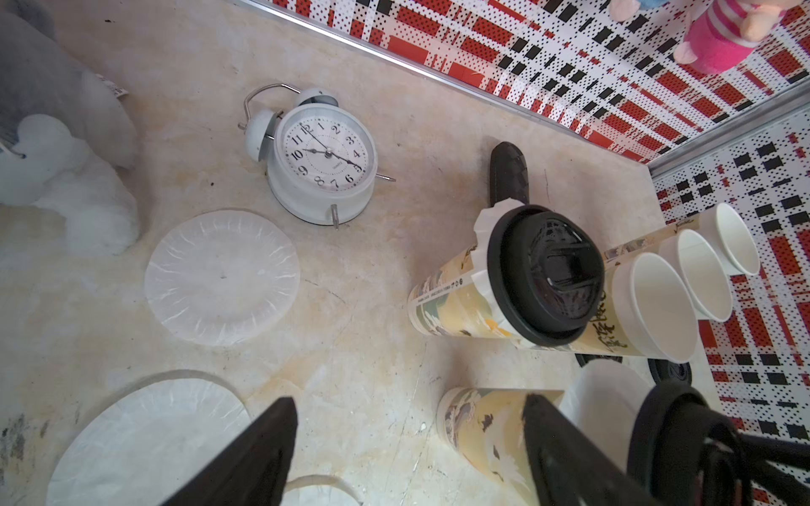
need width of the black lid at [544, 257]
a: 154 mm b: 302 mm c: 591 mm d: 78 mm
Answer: d
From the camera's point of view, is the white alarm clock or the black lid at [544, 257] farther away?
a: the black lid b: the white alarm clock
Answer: b
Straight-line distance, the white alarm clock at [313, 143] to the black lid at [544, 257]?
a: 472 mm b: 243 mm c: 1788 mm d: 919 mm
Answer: b
